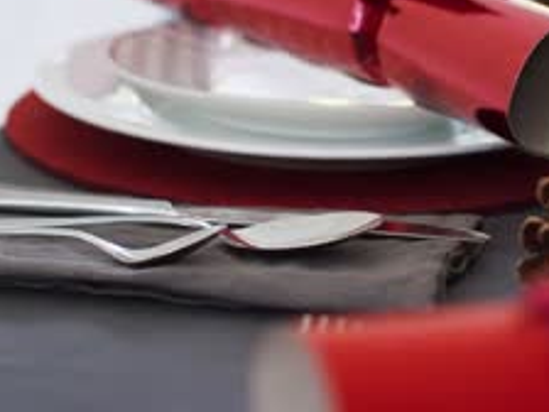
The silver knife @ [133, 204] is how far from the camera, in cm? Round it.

Roughly 107 centimetres.

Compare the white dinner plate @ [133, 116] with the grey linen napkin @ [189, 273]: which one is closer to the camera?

The grey linen napkin.

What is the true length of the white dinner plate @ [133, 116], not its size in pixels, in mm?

Roughly 222 millimetres.

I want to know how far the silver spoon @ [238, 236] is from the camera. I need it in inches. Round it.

Roughly 41 inches.

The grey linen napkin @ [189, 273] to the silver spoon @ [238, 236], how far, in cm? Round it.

Roughly 4 centimetres.

